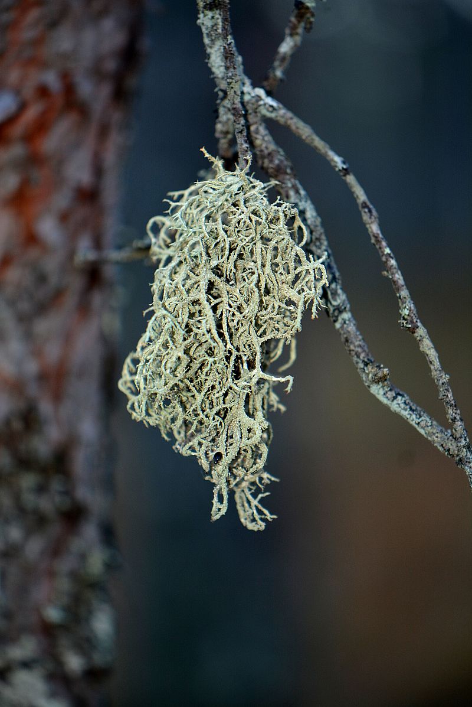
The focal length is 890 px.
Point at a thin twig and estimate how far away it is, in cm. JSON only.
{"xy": [340, 300], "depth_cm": 17.5}
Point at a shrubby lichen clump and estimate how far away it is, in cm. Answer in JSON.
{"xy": [223, 329], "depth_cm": 17.2}
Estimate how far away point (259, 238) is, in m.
0.17
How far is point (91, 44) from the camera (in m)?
0.22
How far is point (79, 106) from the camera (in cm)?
22.3
